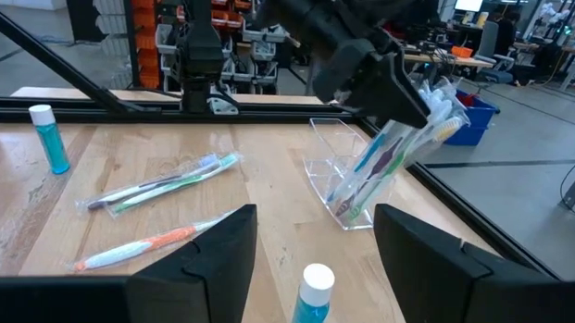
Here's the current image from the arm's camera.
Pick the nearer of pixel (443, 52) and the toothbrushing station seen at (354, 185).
The toothbrushing station seen at (354, 185)
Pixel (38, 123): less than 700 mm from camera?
Yes
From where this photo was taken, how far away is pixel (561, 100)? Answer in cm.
492.1 cm
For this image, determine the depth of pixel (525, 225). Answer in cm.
191.6 cm
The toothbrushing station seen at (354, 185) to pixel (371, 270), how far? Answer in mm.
102 mm
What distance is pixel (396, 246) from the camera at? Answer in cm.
8.8 cm
